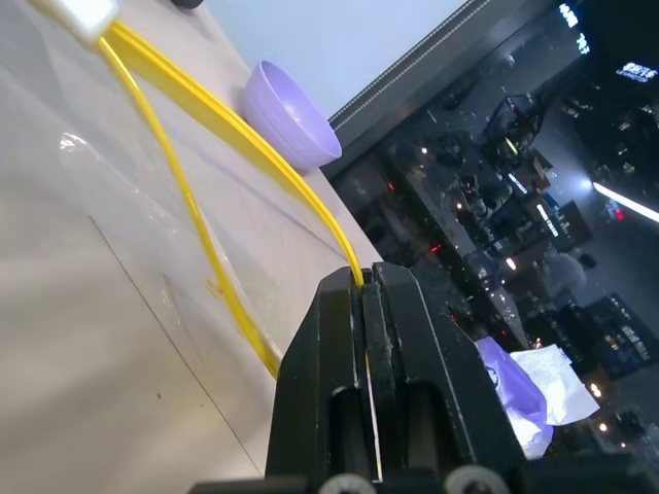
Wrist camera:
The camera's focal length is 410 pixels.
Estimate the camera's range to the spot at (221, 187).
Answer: 32.5 centimetres
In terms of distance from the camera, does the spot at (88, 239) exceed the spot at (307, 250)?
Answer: no
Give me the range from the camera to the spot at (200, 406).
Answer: 18.2 centimetres
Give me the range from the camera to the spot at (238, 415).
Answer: 19.8 centimetres
